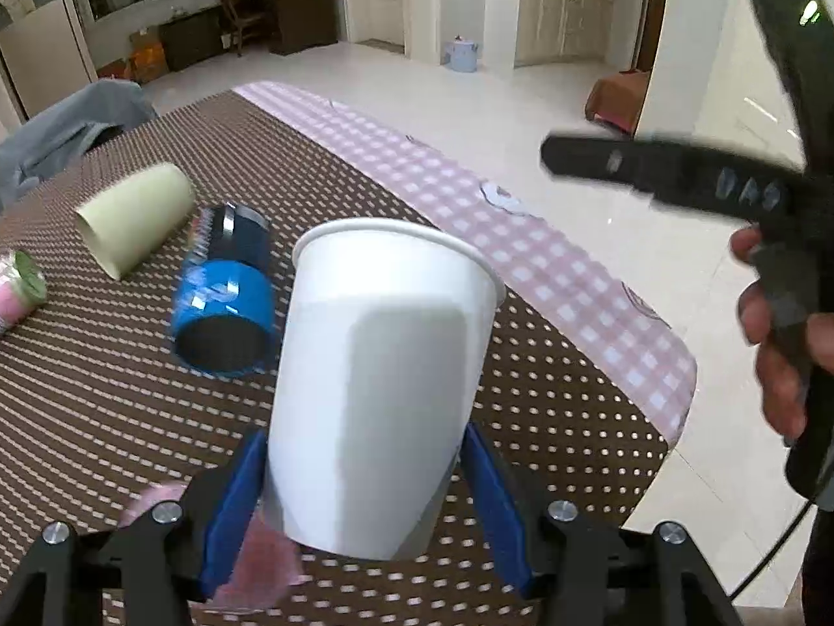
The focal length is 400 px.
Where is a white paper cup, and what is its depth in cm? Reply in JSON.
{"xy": [392, 305], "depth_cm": 9.7}
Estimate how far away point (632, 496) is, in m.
0.183
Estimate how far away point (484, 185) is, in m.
0.362
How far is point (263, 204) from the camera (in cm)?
37.0
